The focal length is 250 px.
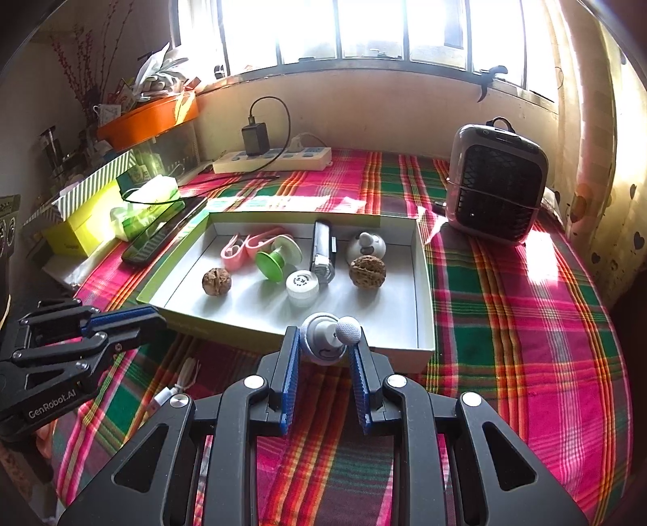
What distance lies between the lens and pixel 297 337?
0.359 feet

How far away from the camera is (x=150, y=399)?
14.9 centimetres

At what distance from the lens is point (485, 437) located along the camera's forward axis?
5.0cm

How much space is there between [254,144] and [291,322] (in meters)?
0.405

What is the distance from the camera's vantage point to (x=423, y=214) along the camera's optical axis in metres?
0.300

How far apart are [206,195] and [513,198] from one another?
0.467 m

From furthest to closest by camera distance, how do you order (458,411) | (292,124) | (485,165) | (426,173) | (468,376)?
(292,124) > (426,173) > (485,165) > (468,376) > (458,411)

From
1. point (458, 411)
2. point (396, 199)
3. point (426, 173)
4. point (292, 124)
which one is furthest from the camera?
point (292, 124)

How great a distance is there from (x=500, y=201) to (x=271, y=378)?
0.273 m

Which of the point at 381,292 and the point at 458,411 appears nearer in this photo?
the point at 458,411

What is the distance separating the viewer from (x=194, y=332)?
0.182 meters

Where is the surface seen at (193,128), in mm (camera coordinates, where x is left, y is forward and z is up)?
(350, 533, 392)

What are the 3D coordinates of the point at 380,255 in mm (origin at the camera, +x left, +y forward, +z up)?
(-54, 223, 14)

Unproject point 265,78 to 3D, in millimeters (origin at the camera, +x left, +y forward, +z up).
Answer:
(129, 433, 441)

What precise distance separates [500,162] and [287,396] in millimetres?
272

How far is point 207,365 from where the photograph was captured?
0.173 meters

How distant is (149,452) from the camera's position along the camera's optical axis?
4.4 cm

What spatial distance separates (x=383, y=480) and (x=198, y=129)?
76.3 cm

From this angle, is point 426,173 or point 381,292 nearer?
point 381,292

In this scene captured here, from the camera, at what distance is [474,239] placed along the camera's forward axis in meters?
0.259

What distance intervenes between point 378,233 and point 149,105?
52.0 centimetres

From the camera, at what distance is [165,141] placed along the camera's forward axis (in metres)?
0.439

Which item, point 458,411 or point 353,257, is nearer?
point 458,411
